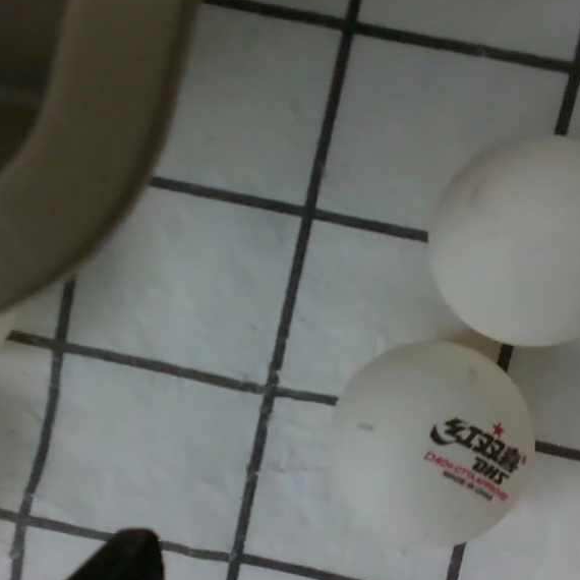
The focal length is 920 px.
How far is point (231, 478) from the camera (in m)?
0.205
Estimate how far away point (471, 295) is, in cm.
16.8
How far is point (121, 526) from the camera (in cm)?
20.7
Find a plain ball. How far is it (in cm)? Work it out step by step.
Position in the image: (538, 234)
Edges: (529, 138), (546, 344)
Size in the image = √((546 - 529)² + (344 - 138)²) = 207 px
Real size ≈ 3.7 cm
Distance = focal length · real size / size in the image = 920 · 3.7 / 207 = 16.4 cm
